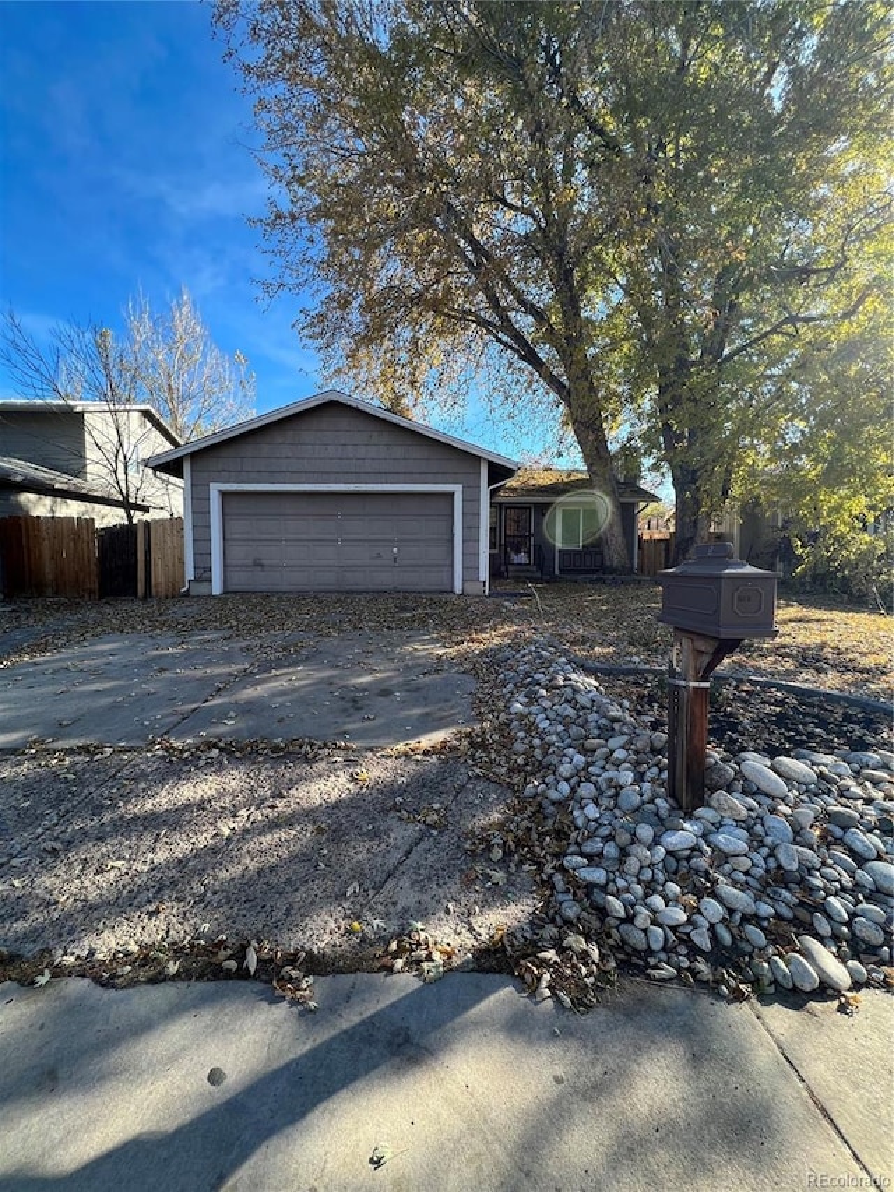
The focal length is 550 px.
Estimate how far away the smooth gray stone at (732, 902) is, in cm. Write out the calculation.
Edges: (714, 890), (756, 910)
True size ≈ 18.2 cm
Size in the image = √((756 − 714)² + (910 − 890)²) = 47 px
Distance = focal length × true size ÷ size in the image = 550 × 18.2 ÷ 47 = 213.0 cm
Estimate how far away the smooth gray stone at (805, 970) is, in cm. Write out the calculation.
Edges: (793, 952), (811, 993)
True size ≈ 15.2 cm
Size in the image = √((811 − 793)² + (993 − 952)²) = 45 px
Distance = focal length × true size ÷ size in the image = 550 × 15.2 ÷ 45 = 185.8 cm
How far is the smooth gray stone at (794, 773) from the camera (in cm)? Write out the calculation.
Edges: (772, 763), (817, 779)
True size ≈ 24.2 cm
Size in the image = √((817 − 772)² + (779 − 763)²) = 48 px
Distance = focal length × true size ÷ size in the image = 550 × 24.2 ÷ 48 = 277.3 cm
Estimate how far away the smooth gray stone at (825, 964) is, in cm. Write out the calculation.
Edges: (798, 940), (850, 989)
True size ≈ 25.0 cm
Size in the image = √((850 − 798)² + (989 − 940)²) = 71 px
Distance = focal length × true size ÷ size in the image = 550 × 25.0 ÷ 71 = 193.7 cm
